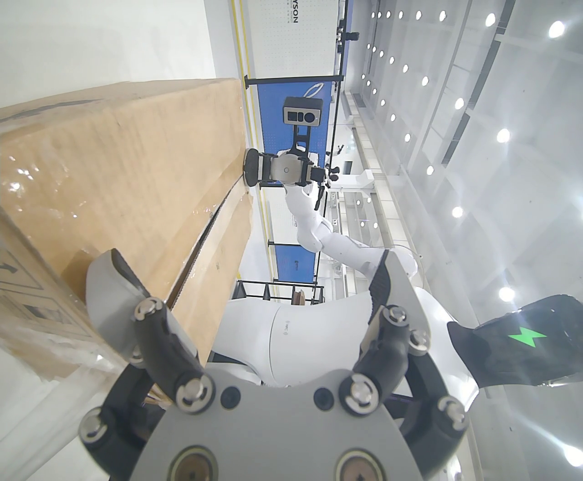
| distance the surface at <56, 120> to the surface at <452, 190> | 19 feet |
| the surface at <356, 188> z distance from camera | 21 feet |
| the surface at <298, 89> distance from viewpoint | 8 feet |
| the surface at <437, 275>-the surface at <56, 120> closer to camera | the surface at <56, 120> |
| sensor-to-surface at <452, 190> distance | 14 feet |
